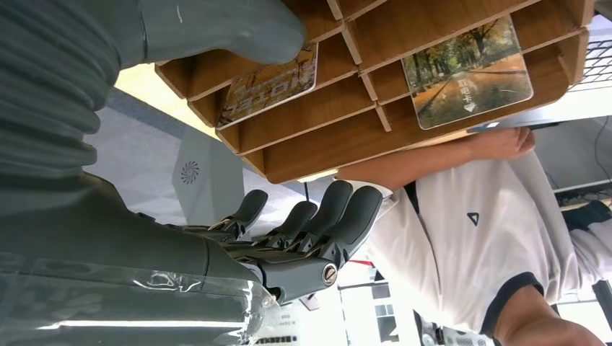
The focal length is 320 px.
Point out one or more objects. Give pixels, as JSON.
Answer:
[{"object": "card", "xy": [468, 72]}]

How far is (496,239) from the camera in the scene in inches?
23.43

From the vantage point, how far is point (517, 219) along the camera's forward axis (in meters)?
0.599
